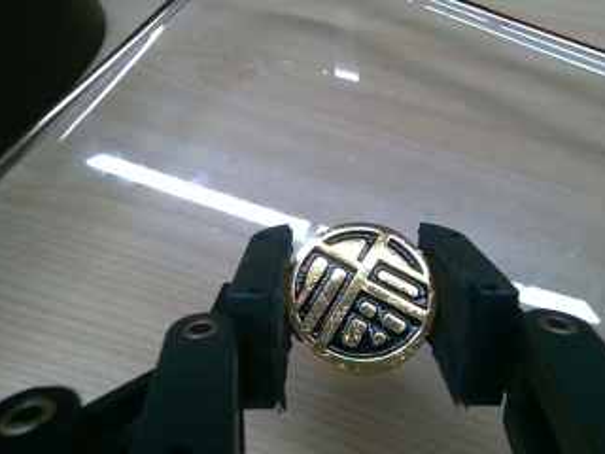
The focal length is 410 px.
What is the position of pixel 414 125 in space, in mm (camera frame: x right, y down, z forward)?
(46, -42, 167)

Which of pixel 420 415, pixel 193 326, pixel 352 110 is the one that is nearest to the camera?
pixel 193 326

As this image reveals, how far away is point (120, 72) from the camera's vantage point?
0.19 m

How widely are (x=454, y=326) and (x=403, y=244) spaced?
0.059 ft

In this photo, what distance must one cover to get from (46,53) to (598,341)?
0.20 meters

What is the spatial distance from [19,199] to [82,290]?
5.0 centimetres

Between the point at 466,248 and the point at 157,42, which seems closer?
the point at 466,248

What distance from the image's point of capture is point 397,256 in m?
0.08

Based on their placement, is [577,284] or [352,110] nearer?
[577,284]

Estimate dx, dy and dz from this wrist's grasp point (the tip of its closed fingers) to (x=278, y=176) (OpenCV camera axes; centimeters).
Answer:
(-2.3, -2.6, 5.0)

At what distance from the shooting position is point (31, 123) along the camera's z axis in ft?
0.57

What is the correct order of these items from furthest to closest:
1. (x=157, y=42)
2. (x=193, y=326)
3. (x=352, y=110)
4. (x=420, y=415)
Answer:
1. (x=157, y=42)
2. (x=352, y=110)
3. (x=420, y=415)
4. (x=193, y=326)

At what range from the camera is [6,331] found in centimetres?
14.7

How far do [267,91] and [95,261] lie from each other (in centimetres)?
9.7

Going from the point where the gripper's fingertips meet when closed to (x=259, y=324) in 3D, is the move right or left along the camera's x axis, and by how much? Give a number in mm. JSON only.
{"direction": "left", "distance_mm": 21}

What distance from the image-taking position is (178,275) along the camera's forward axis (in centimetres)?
15.0

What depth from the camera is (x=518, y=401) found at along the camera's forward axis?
65 millimetres

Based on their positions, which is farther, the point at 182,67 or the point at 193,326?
the point at 182,67

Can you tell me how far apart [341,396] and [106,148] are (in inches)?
5.28

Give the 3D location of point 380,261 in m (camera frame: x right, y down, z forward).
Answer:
(0.016, 0.007, 0.081)

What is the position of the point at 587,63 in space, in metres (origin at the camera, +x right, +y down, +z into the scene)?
(0.124, -0.072, 0.173)

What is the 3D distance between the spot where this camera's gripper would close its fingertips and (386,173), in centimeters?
5.8

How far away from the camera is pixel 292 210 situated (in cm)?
15.6

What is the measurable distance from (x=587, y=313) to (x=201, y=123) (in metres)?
0.16

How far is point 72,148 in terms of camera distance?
0.17 metres

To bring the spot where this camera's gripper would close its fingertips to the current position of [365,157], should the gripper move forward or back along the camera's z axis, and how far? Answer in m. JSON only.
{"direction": "forward", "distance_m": 0.051}

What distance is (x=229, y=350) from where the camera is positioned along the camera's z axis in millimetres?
62
